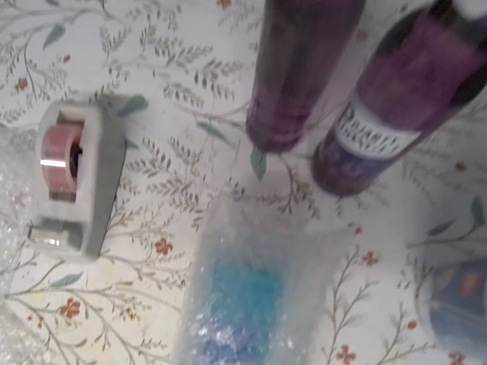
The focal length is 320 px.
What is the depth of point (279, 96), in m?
0.22
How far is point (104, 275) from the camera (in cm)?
27.3
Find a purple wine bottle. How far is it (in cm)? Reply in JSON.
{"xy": [431, 65], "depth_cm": 14.6}
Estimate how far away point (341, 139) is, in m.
0.21
